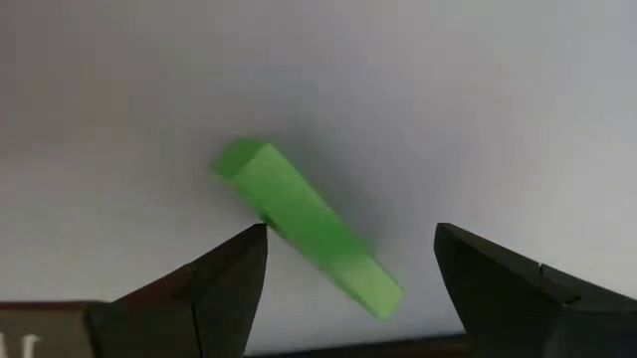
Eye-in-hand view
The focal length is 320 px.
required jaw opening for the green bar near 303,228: 1.6 cm
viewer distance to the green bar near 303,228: 9.3 cm
